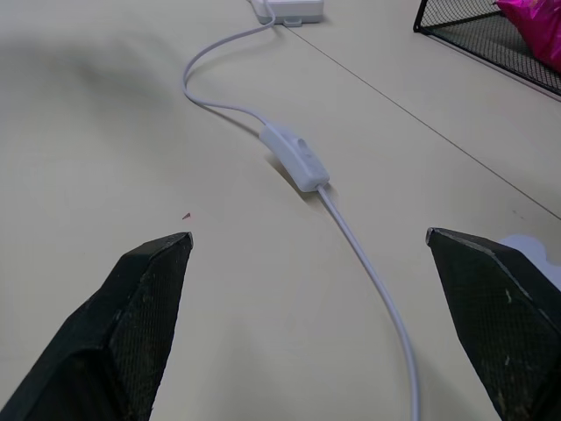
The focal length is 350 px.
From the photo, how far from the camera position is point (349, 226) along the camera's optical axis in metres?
0.229

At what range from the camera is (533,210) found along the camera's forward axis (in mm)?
256

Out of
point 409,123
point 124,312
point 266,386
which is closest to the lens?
point 124,312

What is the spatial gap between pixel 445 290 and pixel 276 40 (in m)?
0.401

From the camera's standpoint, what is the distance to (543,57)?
0.402 meters

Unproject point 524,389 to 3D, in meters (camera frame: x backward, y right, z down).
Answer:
(-0.063, 0.046, 0.033)

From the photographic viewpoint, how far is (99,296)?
6.5cm

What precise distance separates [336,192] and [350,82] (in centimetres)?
17.3

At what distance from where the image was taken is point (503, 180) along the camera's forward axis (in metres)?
0.277

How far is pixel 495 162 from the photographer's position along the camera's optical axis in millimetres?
291

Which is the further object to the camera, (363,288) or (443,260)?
(363,288)

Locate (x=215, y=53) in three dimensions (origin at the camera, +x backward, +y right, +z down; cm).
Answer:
(-38.1, -6.7, -17.3)

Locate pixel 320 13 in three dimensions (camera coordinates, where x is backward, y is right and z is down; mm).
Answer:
(-467, 61, -268)

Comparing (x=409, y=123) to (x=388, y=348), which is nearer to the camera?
(x=388, y=348)

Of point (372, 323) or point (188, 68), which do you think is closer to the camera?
point (372, 323)

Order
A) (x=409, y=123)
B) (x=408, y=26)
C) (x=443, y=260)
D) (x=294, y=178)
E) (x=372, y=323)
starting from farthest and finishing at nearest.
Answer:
(x=408, y=26) > (x=409, y=123) > (x=294, y=178) > (x=372, y=323) > (x=443, y=260)

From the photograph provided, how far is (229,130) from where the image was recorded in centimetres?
28.9

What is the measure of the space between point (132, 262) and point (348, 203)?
7.46 inches

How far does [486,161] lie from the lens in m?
0.291

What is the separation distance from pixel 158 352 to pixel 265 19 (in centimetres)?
47.0

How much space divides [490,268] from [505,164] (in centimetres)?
26.9

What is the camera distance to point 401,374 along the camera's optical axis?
160mm

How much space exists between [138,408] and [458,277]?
3.05 inches
